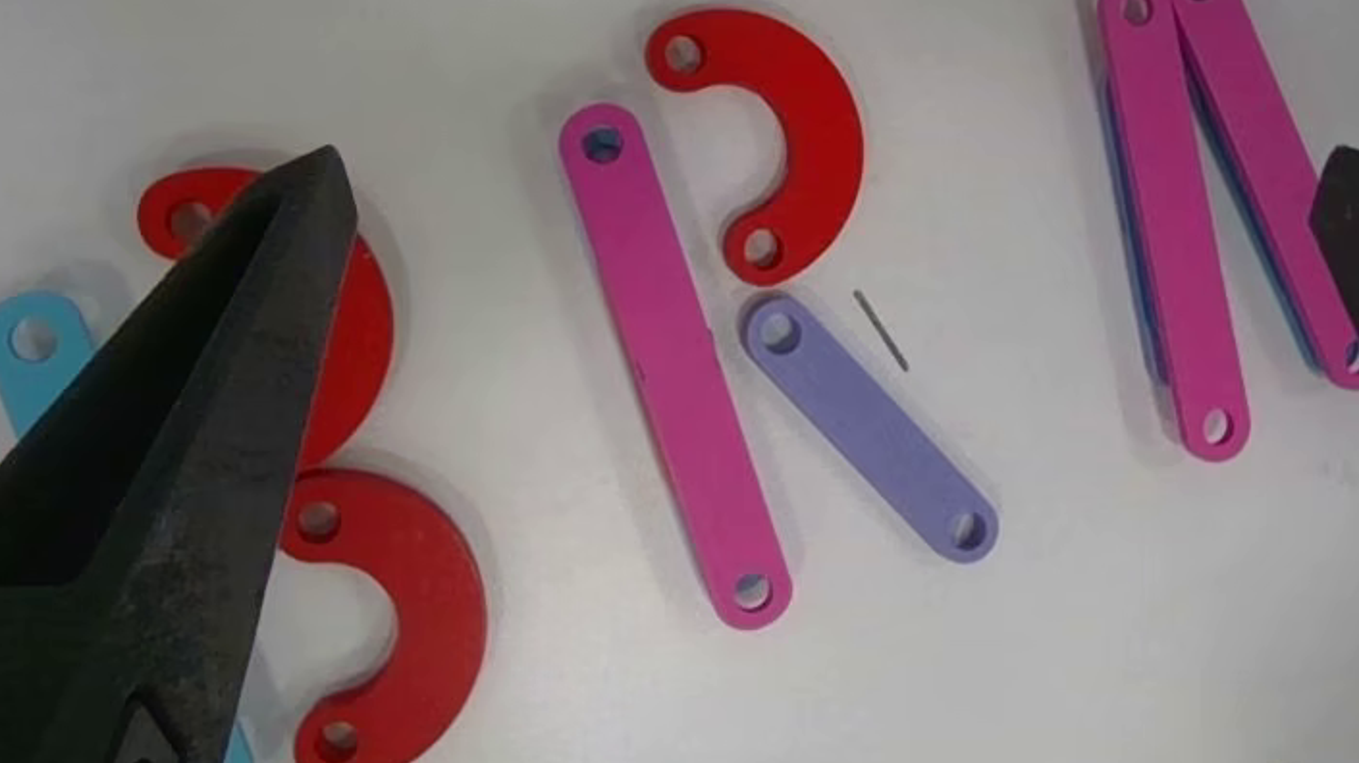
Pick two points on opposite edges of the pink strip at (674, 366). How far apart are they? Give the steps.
Physical size ≈ 13.2 cm
Endpoints: (588, 107), (761, 626)
Size in the image = √((761 - 588)² + (626 - 107)²) = 547 px
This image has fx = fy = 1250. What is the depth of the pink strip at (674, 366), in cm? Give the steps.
Distance = focal length × physical size / size in the image = 1250 × 13.2 / 547 = 30.2 cm
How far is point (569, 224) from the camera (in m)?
0.298
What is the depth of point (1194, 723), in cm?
33.9
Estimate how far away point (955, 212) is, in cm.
32.2
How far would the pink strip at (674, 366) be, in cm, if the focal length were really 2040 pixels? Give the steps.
Distance = focal length × physical size / size in the image = 2040 × 13.2 / 547 = 49.2 cm
